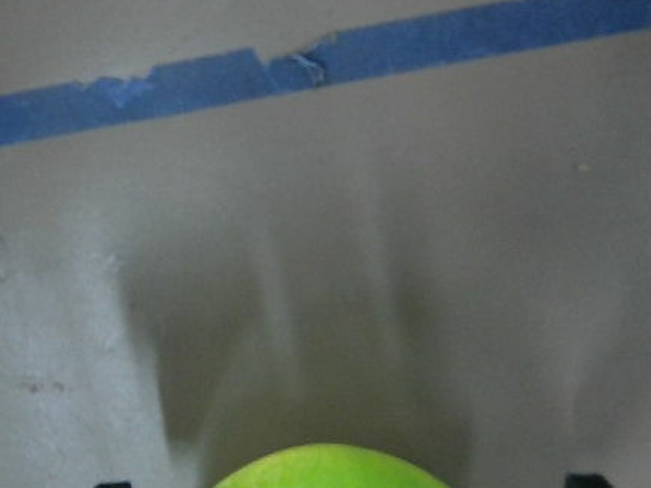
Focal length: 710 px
camera depth of point x=379, y=20 = 0.138 metres
distance from camera to point x=304, y=248 = 0.149 metres
point x=251, y=108 camera distance = 0.141 metres
